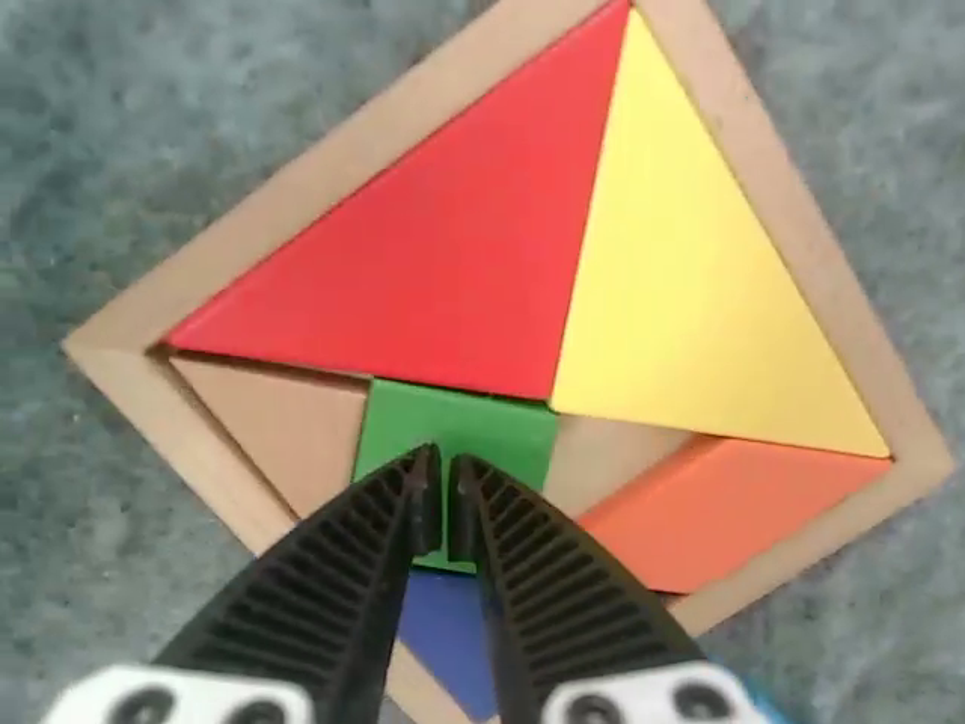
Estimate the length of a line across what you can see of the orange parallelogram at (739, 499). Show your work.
Actual size ≈ 2.7 cm
Endpoints: (698, 436), (769, 546)
Size in the image = sqrt((769 - 698)^2 + (546 - 436)^2) = 131 px
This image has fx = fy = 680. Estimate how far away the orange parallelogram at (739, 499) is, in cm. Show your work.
Distance = focal length * actual size / size in the image = 680 * 2.7 / 131 = 14.0 cm
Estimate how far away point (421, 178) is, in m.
0.11
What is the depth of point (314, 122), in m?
0.12
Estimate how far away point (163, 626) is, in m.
0.14
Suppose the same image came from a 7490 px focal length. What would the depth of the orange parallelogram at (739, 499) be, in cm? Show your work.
Distance = focal length * actual size / size in the image = 7490 * 2.7 / 131 = 154.4 cm
